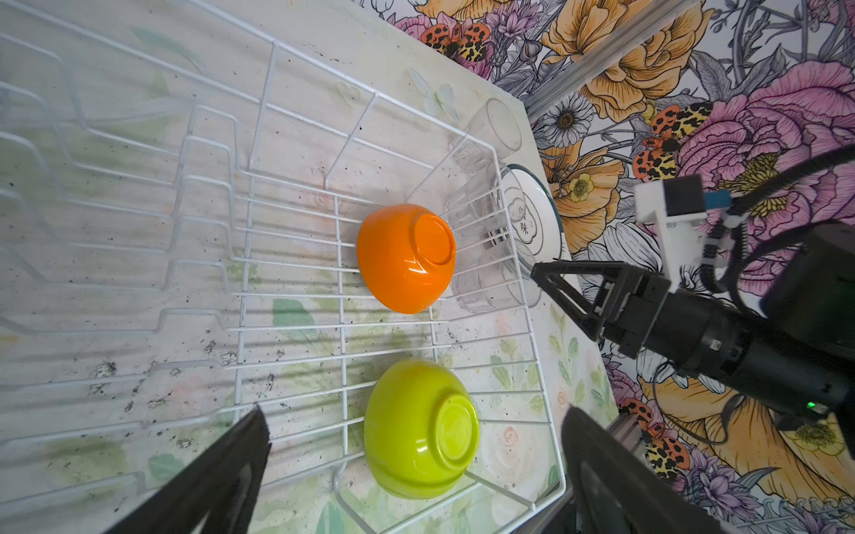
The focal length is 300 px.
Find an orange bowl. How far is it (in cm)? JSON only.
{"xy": [405, 241], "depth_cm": 29.1}
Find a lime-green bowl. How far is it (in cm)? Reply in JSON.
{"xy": [420, 423], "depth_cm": 24.6}
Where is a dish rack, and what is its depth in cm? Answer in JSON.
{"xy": [188, 301], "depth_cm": 23.1}
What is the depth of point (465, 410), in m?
0.259
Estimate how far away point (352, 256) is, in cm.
33.0
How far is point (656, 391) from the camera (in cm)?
62.4
